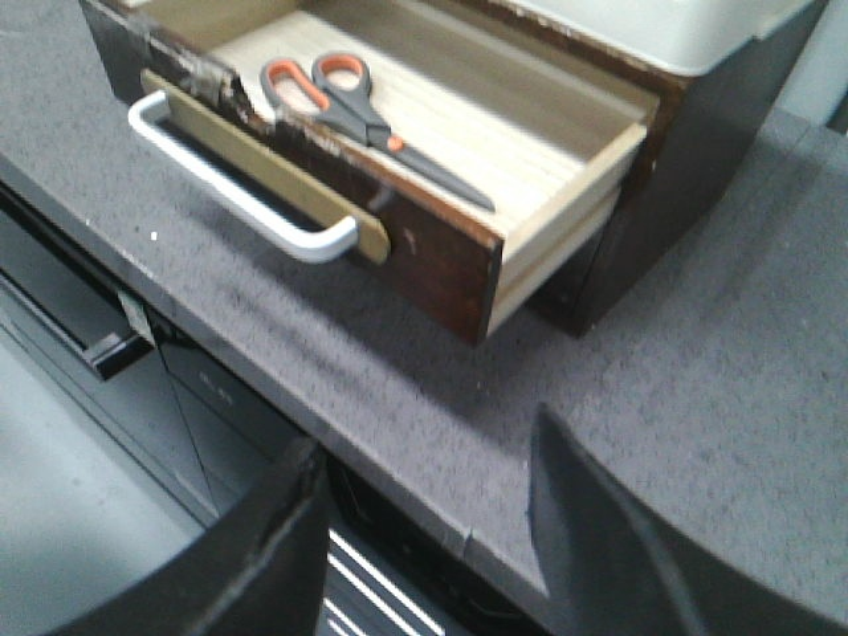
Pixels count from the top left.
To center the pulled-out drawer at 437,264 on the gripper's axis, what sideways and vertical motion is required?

0.2 inches right, then 0.9 inches down

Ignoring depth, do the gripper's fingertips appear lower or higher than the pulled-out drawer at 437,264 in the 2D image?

lower

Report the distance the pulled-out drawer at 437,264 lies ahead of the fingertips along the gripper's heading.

around 8.0 inches

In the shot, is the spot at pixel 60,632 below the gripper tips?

yes

